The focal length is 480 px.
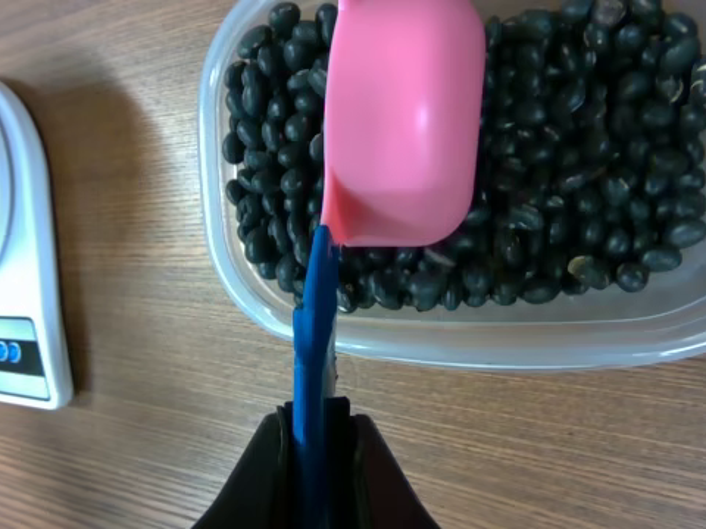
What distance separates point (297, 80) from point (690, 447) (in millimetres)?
185

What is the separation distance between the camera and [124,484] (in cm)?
28.9

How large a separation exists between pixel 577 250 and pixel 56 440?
0.339 meters

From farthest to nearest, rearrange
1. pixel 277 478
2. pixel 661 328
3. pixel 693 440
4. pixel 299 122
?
pixel 693 440 → pixel 299 122 → pixel 661 328 → pixel 277 478

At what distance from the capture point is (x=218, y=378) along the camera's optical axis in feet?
0.831

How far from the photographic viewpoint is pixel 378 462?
0.237ft

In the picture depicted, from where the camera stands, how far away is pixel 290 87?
14.3 cm

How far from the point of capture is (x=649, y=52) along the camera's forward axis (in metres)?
0.142

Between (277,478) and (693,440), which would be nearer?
(277,478)

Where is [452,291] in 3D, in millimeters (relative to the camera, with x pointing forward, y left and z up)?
(149, -30, -8)

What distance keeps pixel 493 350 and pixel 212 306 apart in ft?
0.540

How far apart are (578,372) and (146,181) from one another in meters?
0.233

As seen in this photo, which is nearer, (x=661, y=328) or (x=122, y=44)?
(x=661, y=328)

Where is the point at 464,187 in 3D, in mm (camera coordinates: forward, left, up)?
(128, -29, 20)

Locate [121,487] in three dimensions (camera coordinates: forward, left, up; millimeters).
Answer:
(291, 147, -141)

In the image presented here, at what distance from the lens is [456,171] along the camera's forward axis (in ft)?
0.409

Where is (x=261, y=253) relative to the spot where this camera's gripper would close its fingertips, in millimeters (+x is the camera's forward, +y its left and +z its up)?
(57, 23, 38)

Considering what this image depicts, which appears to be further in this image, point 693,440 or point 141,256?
point 141,256

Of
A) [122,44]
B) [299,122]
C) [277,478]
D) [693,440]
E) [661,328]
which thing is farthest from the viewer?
[122,44]

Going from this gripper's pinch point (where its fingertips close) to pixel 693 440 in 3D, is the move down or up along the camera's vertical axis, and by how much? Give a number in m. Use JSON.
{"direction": "down", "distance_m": 0.028}

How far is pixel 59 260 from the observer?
0.964ft

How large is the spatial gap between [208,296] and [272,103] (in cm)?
13.8

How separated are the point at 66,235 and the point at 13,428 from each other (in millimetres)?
157

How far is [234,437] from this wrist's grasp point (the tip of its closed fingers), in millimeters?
178

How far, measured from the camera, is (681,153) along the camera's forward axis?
0.143 meters

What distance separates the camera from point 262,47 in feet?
0.471

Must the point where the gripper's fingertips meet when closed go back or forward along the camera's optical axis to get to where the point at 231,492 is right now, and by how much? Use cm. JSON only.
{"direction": "back", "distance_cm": 3.2}
